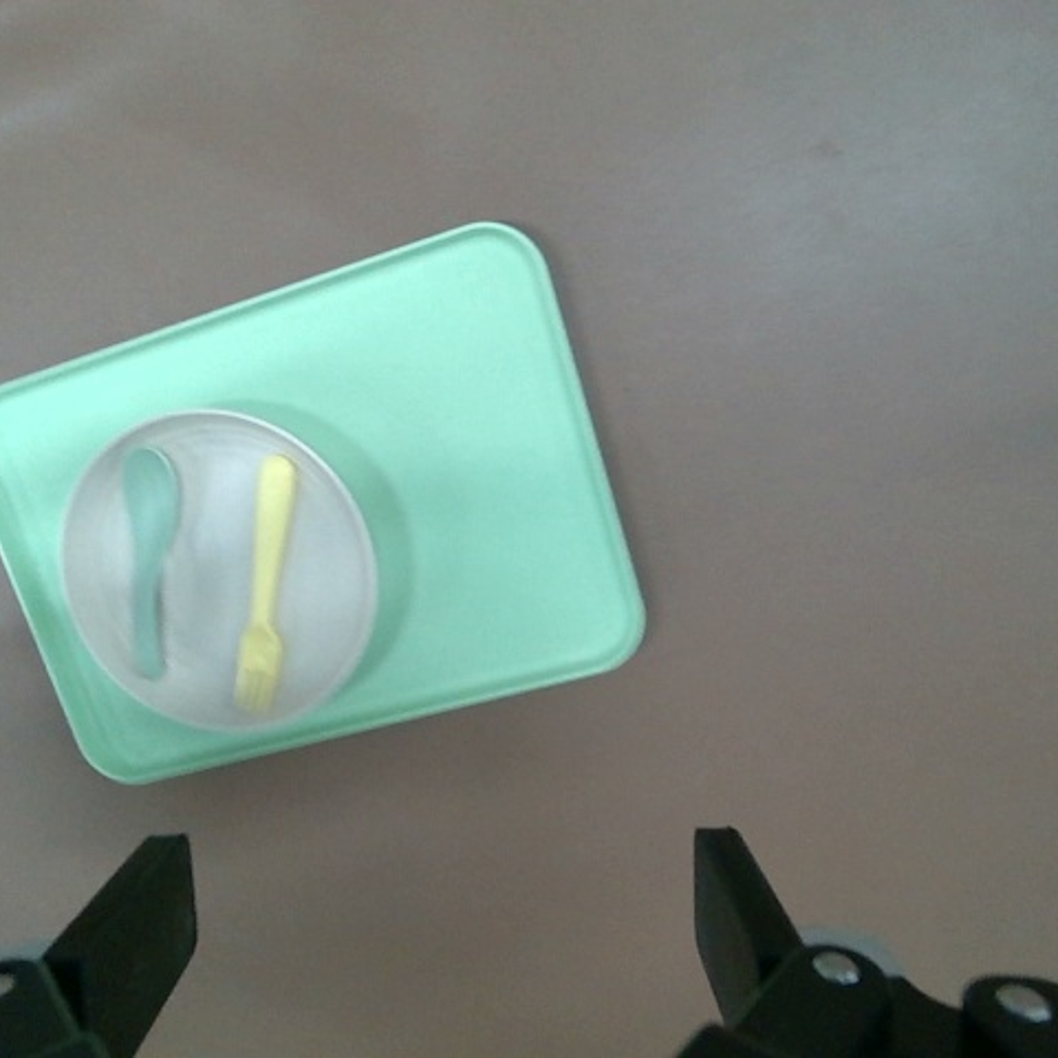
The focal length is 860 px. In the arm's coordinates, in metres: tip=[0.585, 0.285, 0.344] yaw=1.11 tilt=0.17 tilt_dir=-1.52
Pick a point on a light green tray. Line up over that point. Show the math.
Light green tray: pixel (419, 364)
Going straight down, the gripper lands at: (564, 518)
Gap right in the image ≈ -0.082 m
Gap up in the image ≈ 0.089 m
Image right, in the arm's axes = (cos(yaw), sin(yaw)) = (cos(1.11), sin(1.11)) = (0.445, 0.896)
Image up, in the arm's axes = (-sin(yaw), cos(yaw)) = (-0.896, 0.445)
Move = gap right · image right + gap up · image up = -0.082 · (0.445, 0.896) + 0.089 · (-0.896, 0.445) = (-0.116, -0.034) m
Goal = tip + move = (0.585, 0.285) + (-0.116, -0.034) = (0.469, 0.251) m
Length of the move = √((-0.116)² + (-0.034)²) = 0.121 m
Already lined up (within 0.02 m)? 0.121 ≥ 0.02, so no
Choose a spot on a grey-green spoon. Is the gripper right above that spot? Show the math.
Grey-green spoon: pixel (150, 479)
Going straight down, the gripper lands at: (564, 518)
Gap right in the image ≈ -0.249 m
Gap up in the image ≈ 0.024 m
Image right, in the arm's axes = (cos(yaw), sin(yaw)) = (cos(1.11), sin(1.11)) = (0.445, 0.896)
Image up, in the arm's axes = (-sin(yaw), cos(yaw)) = (-0.896, 0.445)
Move = gap right · image right + gap up · image up = -0.249 · (0.445, 0.896) + 0.024 · (-0.896, 0.445) = (-0.132, -0.212) m
Goal = tip + move = (0.585, 0.285) + (-0.132, -0.212) = (0.453, 0.073) m
Length of the move = √((-0.132)² + (-0.212)²) = 0.250 m
Lined up (within 0.02 m)? 0.250 ≥ 0.02, so no
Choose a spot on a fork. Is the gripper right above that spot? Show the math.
Fork: pixel (258, 655)
Going straight down, the gripper lands at: (564, 518)
Gap right in the image ≈ -0.189 m
Gap up in the image ≈ -0.087 m
Image right, in the arm's axes = (cos(yaw), sin(yaw)) = (cos(1.11), sin(1.11)) = (0.445, 0.896)
Image up, in the arm's axes = (-sin(yaw), cos(yaw)) = (-0.896, 0.445)
Move = gap right · image right + gap up · image up = -0.189 · (0.445, 0.896) + (-0.087) · (-0.896, 0.445) = (-0.006, -0.208) m
Goal = tip + move = (0.585, 0.285) + (-0.006, -0.208) = (0.579, 0.077) m
Length of the move = √((-0.006)² + (-0.208)²) = 0.208 m
Lined up (within 0.02 m)? 0.208 ≥ 0.02, so no
